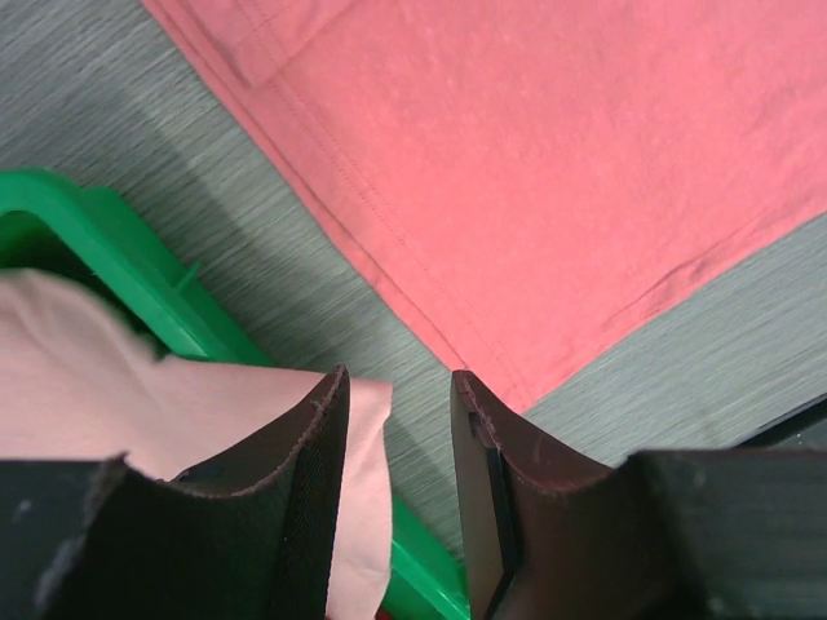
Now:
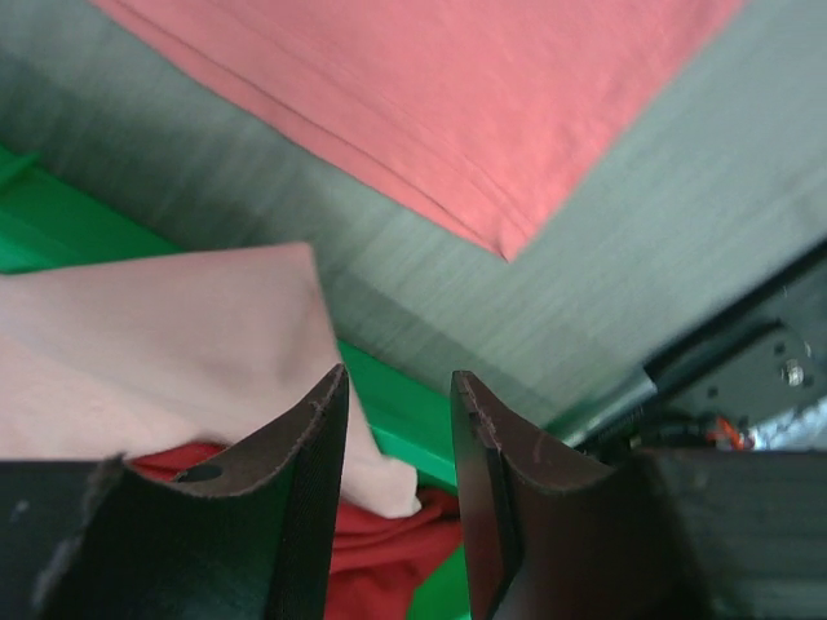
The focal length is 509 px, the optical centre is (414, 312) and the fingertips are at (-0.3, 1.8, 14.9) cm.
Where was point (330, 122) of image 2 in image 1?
[408, 289]
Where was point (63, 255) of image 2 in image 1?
[224, 352]
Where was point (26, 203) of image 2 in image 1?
[196, 303]
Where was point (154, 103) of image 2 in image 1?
[287, 245]
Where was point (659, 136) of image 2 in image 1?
[628, 359]
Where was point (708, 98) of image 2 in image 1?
[663, 343]
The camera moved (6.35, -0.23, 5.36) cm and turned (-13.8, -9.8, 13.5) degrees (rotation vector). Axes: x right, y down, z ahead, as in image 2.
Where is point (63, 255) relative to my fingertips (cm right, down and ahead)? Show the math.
Match in image 1: (224, 352)
Lens distortion: small
Corrected for the turn = (224, 352) rotated by (13.8, 9.8, -13.5) degrees = (317, 262)
Parallax in x = 317 - 63 = 254 px
Pixels from centre = 317 - 414 = -97 px
Depth = (focal length · move right - pixels from centre · move ahead) / parallax = (509 · 6.35 - (-97) · 5.36) / 254 = (3232.15 - (-519.92)) / 254 = 3752.07 / 254 = 14.8 cm
Right of the camera = (x - centre x) · depth / focal length = (63 - 414) · 14.8 / 509 = -10.2 cm
Down from the camera = (y - centre y) · depth / focal length = (255 - 312) · 14.8 / 509 = -1.7 cm
From the fingertips = (right, down, depth) - fingertips = (-10.2, -1.7, 14.8) - (-0.3, 1.8, 14.9) = (-9.9, -3.5, -0.1) cm
Between the fingers? no
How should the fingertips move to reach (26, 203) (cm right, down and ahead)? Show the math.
Match in image 1: (196, 303)
Lens distortion: small
Corrected for the turn = (196, 303) rotated by (13.8, 9.8, -13.5) degrees = (279, 223)
Parallax in x = 279 - 26 = 253 px
Pixels from centre = 279 - 414 = -135 px
Depth = (focal length · move right - pixels from centre · move ahead) / parallax = (509 · 6.35 - (-135) · 5.36) / 253 = (3232.15 - (-723.6)) / 253 = 3955.75 / 253 = 15.6 cm
Right of the camera ≈ -12.1 cm
Down from the camera ≈ -3.4 cm
From the fingertips = (right, down, depth) - fingertips = (-12.1, -3.4, 15.6) - (-0.3, 1.8, 14.9) = (-11.8, -5.2, 0.7) cm
Between the fingers? no
